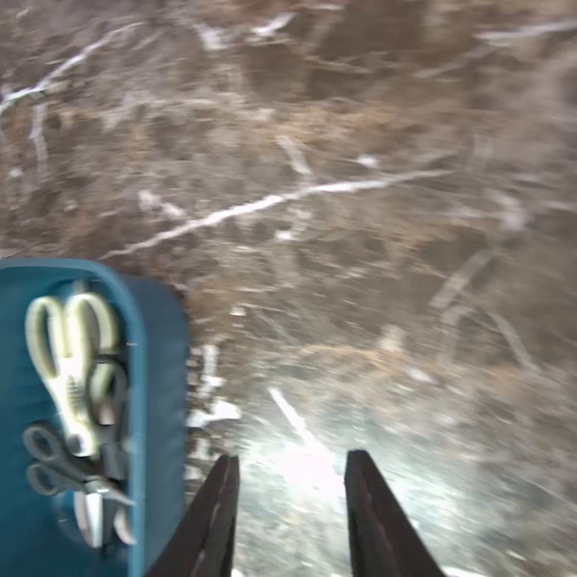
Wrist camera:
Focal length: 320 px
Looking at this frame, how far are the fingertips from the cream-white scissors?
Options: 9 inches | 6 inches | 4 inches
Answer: 9 inches
